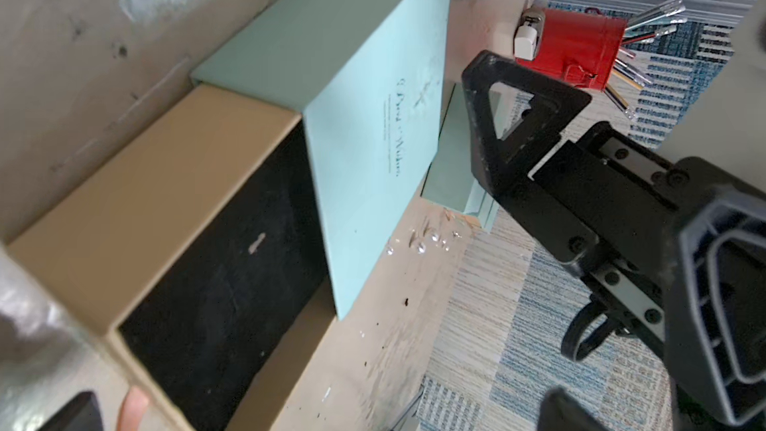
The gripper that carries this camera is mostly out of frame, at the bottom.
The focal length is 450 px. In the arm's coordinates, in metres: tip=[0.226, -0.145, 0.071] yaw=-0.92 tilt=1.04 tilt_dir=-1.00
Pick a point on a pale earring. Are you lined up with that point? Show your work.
Pale earring: pixel (256, 244)
Going straight down, the gripper lands at: (221, 346)
Gap right in the image ≈ 0.015 m
Gap up in the image ≈ 0.019 m
Image right, in the arm's axes = (cos(yaw), sin(yaw)) = (cos(-0.92), sin(-0.92)) = (0.606, -0.796)
Image up, in the arm's axes = (-sin(yaw), cos(yaw)) = (0.796, 0.606)
Move = gap right × image right + gap up × image up = 0.015 × (0.606, -0.796) + 0.019 × (0.796, 0.606) = (0.024, 0.000) m
Goal = tip + move = (0.226, -0.145) + (0.024, 0.000) = (0.250, -0.145) m
Length of the move = √(0.024² + 0.000²) = 0.024 m
Lined up (within 0.02 m)? 0.024 ≥ 0.02, so no
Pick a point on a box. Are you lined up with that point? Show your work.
Box: pixel (382, 80)
Going straight down, the gripper lands at: (221, 346)
Gap right in the image ≈ 0.062 m
Gap up in the image ≈ 0.045 m
Image right, in the arm's axes = (cos(yaw), sin(yaw)) = (cos(-0.92), sin(-0.92)) = (0.606, -0.796)
Image up, in the arm's axes = (-sin(yaw), cos(yaw)) = (0.796, 0.606)
Move = gap right × image right + gap up × image up = 0.062 × (0.606, -0.796) + 0.045 × (0.796, 0.606) = (0.073, -0.022) m
Goal = tip + move = (0.226, -0.145) + (0.073, -0.022) = (0.299, -0.167) m
Length of the move = √(0.073² + (-0.022)²) = 0.076 m
Lined up (within 0.02 m)? 0.076 ≥ 0.02, so no
